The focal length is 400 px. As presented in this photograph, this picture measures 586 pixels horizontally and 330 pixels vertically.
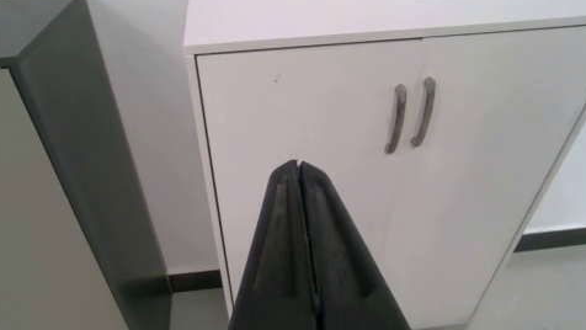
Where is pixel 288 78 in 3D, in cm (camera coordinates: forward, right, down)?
(46.5, -0.6, -9.8)

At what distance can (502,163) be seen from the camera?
59.5cm

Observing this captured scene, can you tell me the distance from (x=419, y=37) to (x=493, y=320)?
85.3 cm

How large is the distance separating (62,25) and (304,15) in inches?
12.91

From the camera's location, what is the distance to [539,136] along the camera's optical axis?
0.58 m

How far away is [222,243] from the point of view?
596mm

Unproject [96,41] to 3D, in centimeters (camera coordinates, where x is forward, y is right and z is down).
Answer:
(66.5, -33.2, -20.8)

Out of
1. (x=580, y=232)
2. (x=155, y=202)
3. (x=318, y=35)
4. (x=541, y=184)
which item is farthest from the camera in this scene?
(x=580, y=232)

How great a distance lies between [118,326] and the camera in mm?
687

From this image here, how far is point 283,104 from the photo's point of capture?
482 millimetres

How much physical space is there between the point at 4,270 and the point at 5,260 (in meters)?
0.02

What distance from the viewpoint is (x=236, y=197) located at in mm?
551

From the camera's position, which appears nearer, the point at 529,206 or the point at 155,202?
the point at 529,206

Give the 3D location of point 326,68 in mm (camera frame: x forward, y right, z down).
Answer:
(465, 37, -109)

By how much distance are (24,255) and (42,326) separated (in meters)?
0.19

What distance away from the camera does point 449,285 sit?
75.9 centimetres

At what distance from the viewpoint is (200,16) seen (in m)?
0.50

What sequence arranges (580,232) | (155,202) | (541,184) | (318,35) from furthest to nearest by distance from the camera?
(580,232) > (155,202) > (541,184) > (318,35)

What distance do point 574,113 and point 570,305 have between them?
0.74 meters

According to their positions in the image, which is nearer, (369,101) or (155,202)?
(369,101)

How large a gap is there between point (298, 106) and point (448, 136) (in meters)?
0.21

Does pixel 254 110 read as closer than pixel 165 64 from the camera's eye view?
Yes

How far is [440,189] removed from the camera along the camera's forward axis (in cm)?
60.4
